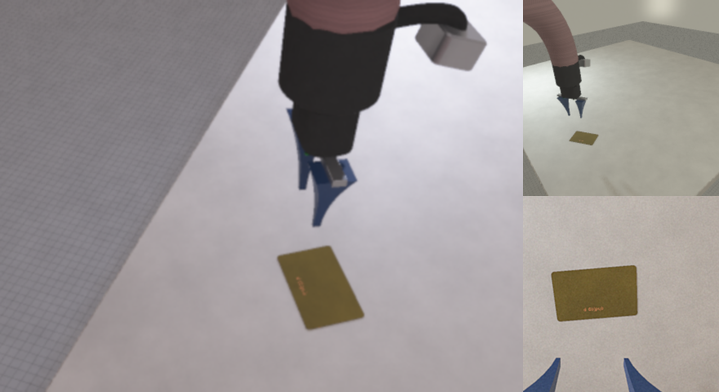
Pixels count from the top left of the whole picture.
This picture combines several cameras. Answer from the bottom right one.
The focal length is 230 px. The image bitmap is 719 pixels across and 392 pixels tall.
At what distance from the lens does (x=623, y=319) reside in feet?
0.811

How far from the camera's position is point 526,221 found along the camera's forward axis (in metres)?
0.206

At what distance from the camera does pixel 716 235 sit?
0.772 ft

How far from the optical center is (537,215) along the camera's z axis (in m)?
0.206

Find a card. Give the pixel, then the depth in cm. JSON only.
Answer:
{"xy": [595, 293], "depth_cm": 23.4}

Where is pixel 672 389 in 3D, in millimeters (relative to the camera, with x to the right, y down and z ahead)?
(61, 115, 281)

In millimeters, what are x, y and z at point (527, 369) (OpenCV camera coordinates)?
(-107, 87, 248)

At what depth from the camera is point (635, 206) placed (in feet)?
0.712

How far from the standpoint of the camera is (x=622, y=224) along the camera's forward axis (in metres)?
0.220

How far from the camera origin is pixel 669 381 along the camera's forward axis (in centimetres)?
27.7

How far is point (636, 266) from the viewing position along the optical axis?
233 millimetres
